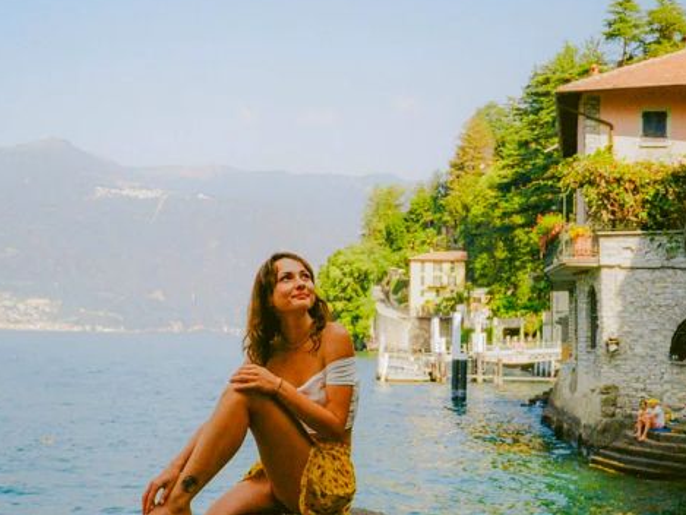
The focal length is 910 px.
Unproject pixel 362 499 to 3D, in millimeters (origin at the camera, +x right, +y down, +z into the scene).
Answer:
(433, 5521, 20596)

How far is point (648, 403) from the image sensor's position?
21762 mm

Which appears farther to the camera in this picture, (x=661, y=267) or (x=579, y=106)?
(x=579, y=106)

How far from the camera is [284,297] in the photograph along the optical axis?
13.4ft

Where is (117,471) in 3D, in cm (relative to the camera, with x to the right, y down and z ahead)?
(-700, 666, 2786)

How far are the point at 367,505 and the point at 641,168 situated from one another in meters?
11.2

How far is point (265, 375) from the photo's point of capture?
12.0 feet

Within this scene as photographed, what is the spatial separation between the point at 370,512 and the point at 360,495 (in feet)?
59.2

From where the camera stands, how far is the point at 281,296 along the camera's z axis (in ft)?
13.5

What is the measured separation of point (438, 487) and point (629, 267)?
735 centimetres

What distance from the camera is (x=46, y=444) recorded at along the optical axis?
115ft

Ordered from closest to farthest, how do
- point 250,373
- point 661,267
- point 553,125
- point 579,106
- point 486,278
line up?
point 250,373 → point 661,267 → point 579,106 → point 553,125 → point 486,278

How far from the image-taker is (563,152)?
34068 mm

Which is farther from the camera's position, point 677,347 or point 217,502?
point 677,347

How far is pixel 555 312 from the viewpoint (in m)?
54.8

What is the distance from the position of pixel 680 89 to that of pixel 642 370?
29.5 ft

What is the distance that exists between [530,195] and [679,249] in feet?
99.2

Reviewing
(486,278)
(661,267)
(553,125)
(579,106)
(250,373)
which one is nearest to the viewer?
(250,373)

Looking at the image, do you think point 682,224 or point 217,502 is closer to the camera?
point 217,502

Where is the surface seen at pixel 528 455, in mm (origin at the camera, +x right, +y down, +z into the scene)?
(5221, 5577, 25561)

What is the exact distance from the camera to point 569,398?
94.1 feet

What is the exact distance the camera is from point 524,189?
179ft

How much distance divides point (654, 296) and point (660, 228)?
1.82 metres
